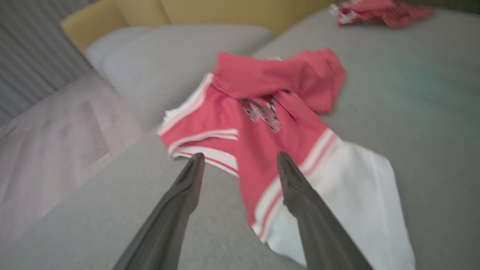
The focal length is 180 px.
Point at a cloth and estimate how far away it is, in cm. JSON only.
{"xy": [392, 11], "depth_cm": 32.6}
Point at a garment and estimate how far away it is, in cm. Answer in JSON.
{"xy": [245, 118], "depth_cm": 24.3}
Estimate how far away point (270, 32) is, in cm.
67.4
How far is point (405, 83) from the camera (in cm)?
24.4
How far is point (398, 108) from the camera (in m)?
0.22
